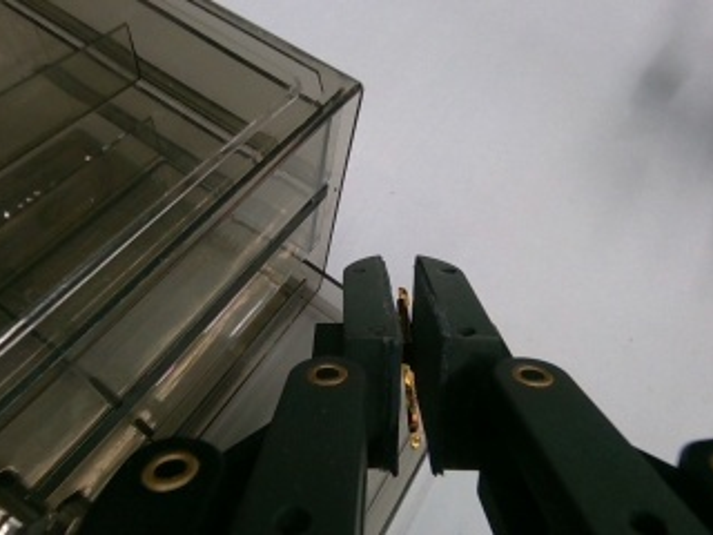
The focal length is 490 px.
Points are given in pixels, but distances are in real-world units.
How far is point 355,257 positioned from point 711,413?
0.165 metres

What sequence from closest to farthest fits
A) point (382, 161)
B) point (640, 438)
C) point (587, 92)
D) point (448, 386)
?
1. point (448, 386)
2. point (640, 438)
3. point (382, 161)
4. point (587, 92)

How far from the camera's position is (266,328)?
0.610 feet

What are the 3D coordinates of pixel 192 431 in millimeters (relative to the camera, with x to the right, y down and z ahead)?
(-56, 56, 166)

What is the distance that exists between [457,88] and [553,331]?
0.149 meters

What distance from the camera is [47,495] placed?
89mm

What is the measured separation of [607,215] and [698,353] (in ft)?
0.254

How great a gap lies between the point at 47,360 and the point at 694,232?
289 millimetres

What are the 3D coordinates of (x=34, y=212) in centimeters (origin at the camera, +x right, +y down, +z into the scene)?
(-13.1, -2.2, 19.6)

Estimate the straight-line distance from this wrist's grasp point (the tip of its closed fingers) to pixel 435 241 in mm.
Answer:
114

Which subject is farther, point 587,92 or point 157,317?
point 587,92

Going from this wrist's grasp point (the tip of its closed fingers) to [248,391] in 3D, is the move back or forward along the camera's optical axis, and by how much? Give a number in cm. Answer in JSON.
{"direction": "forward", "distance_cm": 6.2}

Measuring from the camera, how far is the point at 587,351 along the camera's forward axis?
208mm

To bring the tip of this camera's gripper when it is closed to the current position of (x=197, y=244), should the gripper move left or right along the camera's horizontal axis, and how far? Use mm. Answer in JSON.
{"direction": "left", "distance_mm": 39}

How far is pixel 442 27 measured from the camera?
30.2 centimetres

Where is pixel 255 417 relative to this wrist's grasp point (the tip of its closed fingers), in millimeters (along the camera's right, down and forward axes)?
(-46, 46, 58)

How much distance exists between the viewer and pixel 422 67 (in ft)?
0.921

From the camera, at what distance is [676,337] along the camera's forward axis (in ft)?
0.717

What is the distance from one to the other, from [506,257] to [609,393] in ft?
0.235

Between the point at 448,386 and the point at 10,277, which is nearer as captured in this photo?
the point at 448,386

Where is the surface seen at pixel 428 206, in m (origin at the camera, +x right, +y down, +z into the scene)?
(0.035, -0.029, 0.232)

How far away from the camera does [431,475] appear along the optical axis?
17.3cm

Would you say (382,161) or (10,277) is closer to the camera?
(10,277)

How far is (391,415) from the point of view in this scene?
8.1cm

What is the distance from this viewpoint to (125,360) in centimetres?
9.2

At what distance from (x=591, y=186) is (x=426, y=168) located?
0.299 feet

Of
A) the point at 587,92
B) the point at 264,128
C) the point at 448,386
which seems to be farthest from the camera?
the point at 587,92
